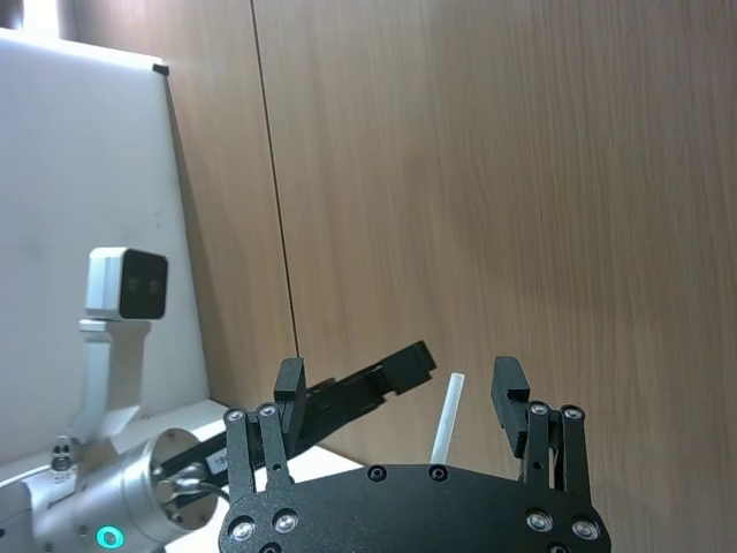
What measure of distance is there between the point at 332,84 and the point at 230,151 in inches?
10.39

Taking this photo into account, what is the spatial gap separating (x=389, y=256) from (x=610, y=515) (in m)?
0.300

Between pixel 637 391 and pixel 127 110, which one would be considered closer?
pixel 637 391

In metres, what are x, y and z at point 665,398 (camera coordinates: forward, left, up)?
(0.309, -0.203, -0.084)

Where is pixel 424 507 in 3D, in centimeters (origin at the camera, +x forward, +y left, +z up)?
(10.9, -1.3, -5.6)

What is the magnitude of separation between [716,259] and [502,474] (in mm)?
258

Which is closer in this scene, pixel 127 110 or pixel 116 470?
pixel 116 470

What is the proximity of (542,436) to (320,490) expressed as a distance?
7.3 cm

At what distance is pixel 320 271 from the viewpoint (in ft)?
1.914

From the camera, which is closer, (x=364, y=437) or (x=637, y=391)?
(x=637, y=391)

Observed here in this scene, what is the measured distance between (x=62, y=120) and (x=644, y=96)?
2.729 feet

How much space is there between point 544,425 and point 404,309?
338mm

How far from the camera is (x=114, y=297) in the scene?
26.3 centimetres

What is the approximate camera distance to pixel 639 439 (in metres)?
0.325

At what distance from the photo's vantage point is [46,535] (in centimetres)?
24.7

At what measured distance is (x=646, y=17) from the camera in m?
0.283

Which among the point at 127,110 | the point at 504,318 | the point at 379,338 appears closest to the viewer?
the point at 504,318

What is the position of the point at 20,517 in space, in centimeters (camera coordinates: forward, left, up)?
(24.9, 19.4, -13.4)

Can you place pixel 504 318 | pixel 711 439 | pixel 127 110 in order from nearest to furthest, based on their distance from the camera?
pixel 711 439
pixel 504 318
pixel 127 110

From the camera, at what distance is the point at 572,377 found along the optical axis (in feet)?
1.166

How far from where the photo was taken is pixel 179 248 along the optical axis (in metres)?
0.873

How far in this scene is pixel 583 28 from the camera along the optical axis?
0.311 meters

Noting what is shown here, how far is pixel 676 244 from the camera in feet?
0.951
